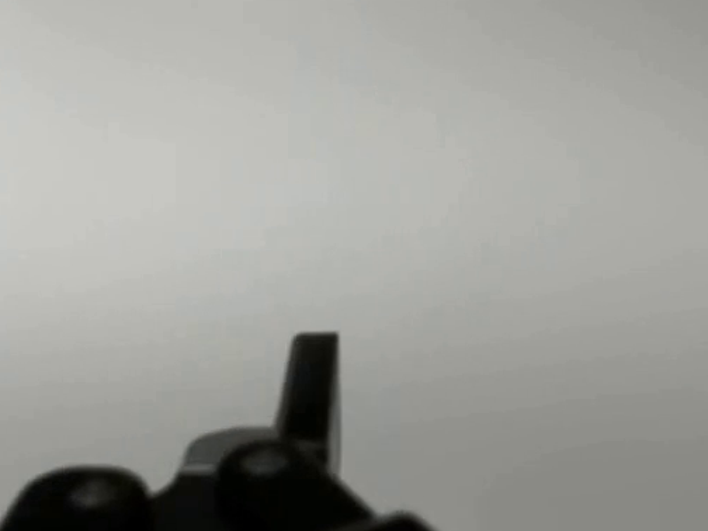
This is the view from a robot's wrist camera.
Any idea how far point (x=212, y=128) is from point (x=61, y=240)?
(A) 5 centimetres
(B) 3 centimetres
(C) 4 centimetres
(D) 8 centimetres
(D) 8 centimetres
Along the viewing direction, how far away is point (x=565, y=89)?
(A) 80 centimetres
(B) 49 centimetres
(B) 49 centimetres
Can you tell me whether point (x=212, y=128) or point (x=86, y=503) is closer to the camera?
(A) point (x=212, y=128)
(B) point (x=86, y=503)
(B) point (x=86, y=503)
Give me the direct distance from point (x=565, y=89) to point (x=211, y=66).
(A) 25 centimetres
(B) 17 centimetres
(B) 17 centimetres
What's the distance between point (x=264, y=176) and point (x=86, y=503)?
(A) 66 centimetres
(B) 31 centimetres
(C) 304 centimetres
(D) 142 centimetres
(B) 31 centimetres
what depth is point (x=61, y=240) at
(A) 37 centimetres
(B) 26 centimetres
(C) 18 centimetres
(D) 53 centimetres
(A) 37 centimetres
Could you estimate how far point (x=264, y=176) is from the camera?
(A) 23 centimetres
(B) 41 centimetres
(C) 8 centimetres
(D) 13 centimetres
(B) 41 centimetres
